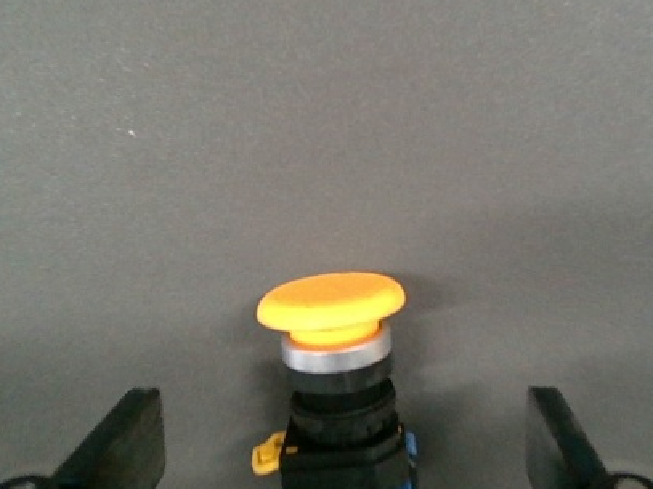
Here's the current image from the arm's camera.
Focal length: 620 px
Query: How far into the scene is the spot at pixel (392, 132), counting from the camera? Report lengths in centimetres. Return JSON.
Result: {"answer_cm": 17.9}
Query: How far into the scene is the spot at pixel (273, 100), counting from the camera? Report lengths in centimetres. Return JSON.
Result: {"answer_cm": 18.0}
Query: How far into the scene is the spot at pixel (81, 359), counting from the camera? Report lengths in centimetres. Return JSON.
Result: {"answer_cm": 19.6}
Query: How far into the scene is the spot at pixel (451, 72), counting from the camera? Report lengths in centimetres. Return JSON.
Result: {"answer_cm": 17.5}
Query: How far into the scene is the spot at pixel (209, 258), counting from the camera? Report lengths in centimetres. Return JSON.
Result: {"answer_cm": 18.9}
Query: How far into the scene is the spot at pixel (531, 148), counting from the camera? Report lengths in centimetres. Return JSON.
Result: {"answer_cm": 17.6}
